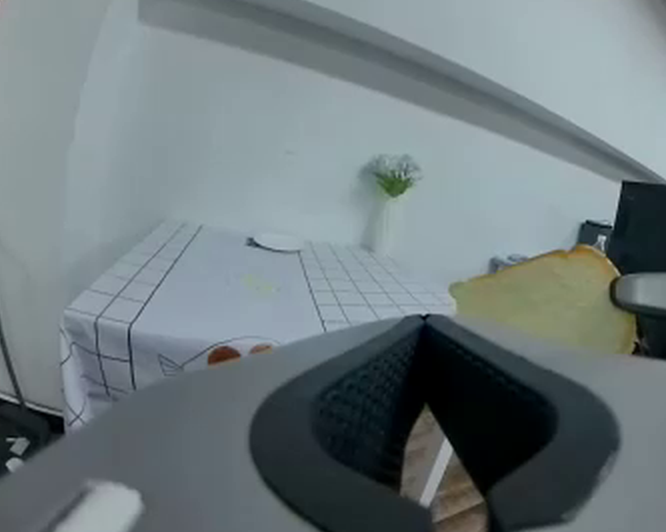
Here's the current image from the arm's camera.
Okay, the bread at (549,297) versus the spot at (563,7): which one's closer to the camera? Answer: The bread at (549,297).
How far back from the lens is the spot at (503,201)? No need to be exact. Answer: ~122 centimetres.
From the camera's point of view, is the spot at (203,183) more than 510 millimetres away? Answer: Yes.
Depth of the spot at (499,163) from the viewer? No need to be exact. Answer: ~114 centimetres.
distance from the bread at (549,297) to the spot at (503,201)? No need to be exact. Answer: ~123 centimetres.
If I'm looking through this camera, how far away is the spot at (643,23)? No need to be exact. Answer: ~91 centimetres.
